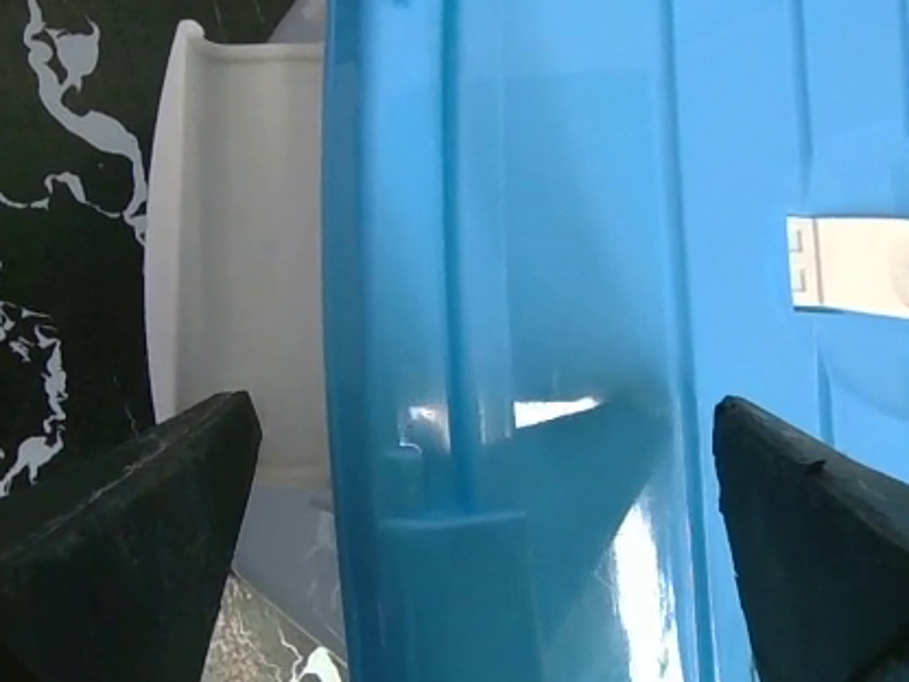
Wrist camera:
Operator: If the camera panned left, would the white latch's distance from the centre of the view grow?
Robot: yes
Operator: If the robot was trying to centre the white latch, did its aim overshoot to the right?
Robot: no
